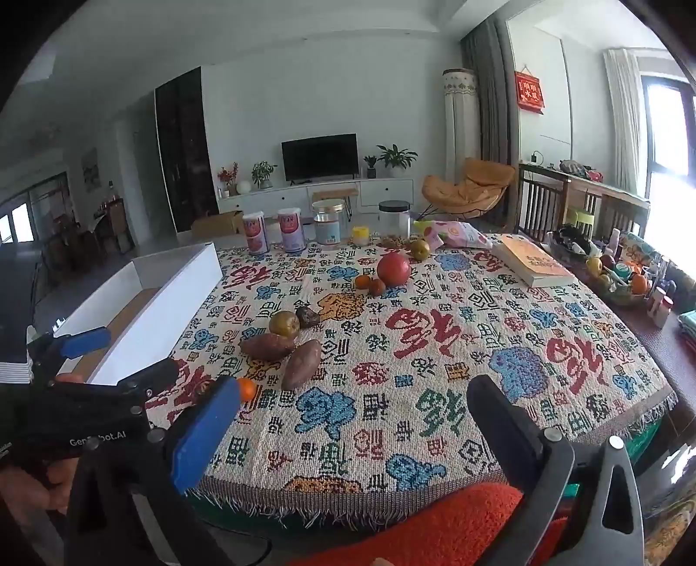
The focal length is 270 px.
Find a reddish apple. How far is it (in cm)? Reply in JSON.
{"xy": [395, 266], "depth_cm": 50.6}
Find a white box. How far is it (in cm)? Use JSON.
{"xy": [148, 303], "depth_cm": 36.0}
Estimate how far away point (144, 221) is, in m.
3.271
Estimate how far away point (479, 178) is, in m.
2.132
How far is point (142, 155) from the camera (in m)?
2.799
